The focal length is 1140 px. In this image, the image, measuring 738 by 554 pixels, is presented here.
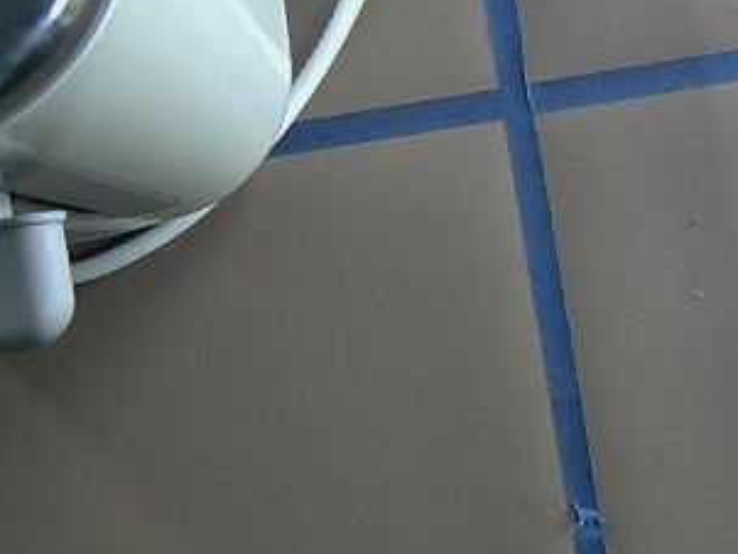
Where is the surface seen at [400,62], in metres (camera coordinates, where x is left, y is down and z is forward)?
(-0.010, -0.067, 0.362)

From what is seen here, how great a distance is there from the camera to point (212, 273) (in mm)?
367

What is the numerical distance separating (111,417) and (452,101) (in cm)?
14.6

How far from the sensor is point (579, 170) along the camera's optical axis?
0.356 m

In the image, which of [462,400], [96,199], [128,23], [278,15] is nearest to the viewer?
[128,23]

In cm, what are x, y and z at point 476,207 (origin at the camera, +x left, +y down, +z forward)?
(-3.4, -2.2, 35.9)

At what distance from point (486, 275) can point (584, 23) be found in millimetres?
85

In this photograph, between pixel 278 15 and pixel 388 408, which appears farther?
pixel 388 408

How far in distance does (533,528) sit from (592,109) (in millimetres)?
134

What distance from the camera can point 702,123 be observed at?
1.154 feet

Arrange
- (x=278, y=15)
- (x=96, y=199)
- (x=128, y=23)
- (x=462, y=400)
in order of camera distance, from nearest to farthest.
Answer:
(x=128, y=23)
(x=96, y=199)
(x=278, y=15)
(x=462, y=400)

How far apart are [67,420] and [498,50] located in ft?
0.585

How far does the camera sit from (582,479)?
0.353 metres

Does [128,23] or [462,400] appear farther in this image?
[462,400]

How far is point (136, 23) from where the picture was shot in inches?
8.17

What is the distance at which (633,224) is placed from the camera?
353 millimetres

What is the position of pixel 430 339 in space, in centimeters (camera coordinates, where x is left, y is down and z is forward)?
(-1.9, 2.0, 35.9)

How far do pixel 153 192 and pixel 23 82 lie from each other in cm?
10.0

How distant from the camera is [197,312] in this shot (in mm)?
367

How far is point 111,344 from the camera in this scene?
370mm

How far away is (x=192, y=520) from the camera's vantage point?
0.365 m

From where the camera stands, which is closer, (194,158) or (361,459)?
(194,158)

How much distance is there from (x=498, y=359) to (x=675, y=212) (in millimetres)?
72
